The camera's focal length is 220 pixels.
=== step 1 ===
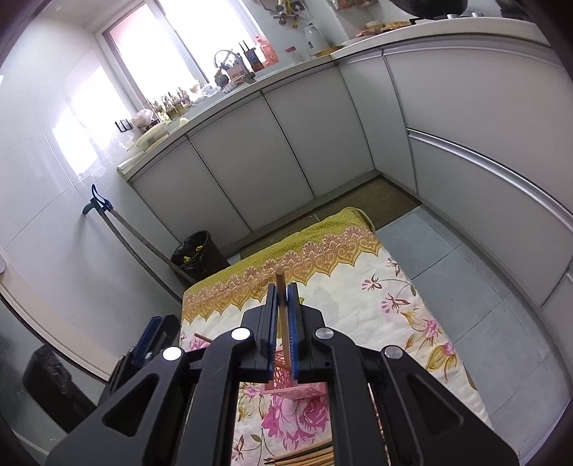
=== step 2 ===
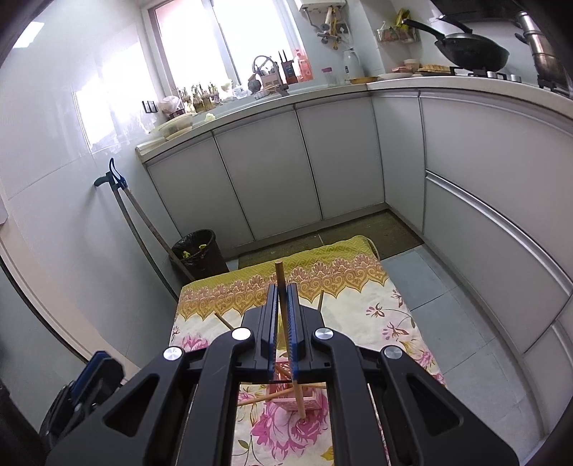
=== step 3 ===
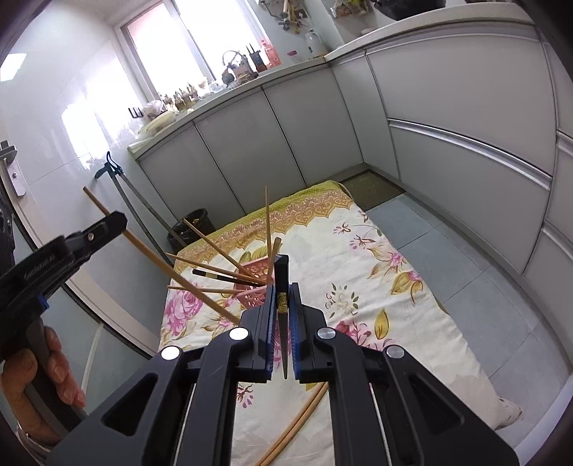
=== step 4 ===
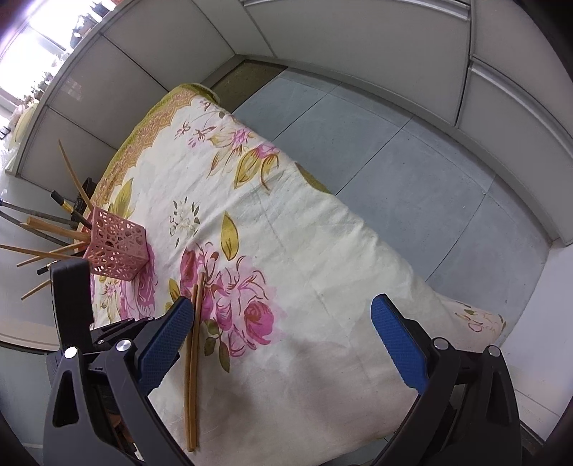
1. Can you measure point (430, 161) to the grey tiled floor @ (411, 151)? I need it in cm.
5.9 cm
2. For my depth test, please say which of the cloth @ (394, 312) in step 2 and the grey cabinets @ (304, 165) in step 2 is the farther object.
the grey cabinets
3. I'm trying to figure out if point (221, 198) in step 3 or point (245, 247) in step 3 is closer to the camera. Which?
point (245, 247) in step 3
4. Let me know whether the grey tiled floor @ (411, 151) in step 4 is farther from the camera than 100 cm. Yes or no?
no
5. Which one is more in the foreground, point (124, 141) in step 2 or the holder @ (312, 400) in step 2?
the holder @ (312, 400) in step 2
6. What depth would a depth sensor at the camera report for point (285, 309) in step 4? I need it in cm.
18.0 cm
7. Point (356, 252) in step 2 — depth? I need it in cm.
60.5 cm
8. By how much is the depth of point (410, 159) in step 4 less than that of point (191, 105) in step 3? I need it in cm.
90.3 cm
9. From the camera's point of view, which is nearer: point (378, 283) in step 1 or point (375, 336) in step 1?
point (375, 336) in step 1
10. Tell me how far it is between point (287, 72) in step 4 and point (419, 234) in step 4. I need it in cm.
83.5 cm
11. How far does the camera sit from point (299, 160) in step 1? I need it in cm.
107.9 cm
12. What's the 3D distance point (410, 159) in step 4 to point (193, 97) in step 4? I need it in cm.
53.6 cm
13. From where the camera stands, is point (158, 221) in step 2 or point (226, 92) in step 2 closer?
point (158, 221) in step 2
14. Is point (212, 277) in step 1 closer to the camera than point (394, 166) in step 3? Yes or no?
yes
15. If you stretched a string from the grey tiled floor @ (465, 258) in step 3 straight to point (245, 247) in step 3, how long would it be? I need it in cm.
75.9 cm
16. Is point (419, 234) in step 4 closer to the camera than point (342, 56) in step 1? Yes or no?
yes
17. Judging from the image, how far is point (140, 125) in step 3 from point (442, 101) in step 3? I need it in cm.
167.4 cm
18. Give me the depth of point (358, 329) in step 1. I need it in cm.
37.9 cm
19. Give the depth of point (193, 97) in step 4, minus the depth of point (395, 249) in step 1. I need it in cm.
-46.1 cm
